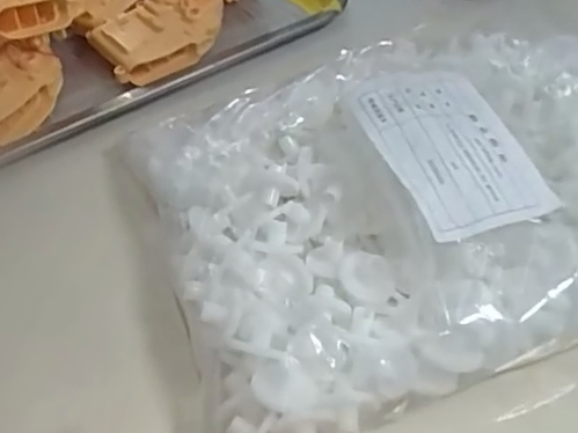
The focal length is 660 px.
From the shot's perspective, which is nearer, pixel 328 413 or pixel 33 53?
pixel 328 413

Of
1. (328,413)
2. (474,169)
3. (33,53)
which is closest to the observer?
(328,413)

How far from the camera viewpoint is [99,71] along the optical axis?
50.9cm

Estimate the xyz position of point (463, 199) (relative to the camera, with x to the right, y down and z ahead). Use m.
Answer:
(0.083, -0.008, 0.308)

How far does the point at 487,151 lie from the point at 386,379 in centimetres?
12.6

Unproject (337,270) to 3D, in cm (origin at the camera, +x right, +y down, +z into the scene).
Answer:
(2.5, 2.7, 32.5)

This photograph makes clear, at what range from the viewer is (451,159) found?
31.8 cm

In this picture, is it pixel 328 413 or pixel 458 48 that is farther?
pixel 458 48

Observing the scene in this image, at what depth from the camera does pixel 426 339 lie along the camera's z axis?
0.289 metres

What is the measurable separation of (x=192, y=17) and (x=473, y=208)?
29.1cm

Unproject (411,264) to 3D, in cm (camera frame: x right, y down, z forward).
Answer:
(6.1, 2.4, 32.3)

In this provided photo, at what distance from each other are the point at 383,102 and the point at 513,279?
4.26 inches

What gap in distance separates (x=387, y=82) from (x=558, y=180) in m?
0.116

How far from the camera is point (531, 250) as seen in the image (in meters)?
0.309

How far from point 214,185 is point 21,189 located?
0.164 m

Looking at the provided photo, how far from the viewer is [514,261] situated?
0.308 metres

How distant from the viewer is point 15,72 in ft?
1.538

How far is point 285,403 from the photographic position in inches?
11.08

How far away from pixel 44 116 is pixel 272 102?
0.178 metres

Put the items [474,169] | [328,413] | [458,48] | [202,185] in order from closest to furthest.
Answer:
1. [328,413]
2. [474,169]
3. [202,185]
4. [458,48]

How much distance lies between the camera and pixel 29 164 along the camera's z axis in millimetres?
456

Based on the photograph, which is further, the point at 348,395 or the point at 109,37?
the point at 109,37

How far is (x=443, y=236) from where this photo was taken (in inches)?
11.71
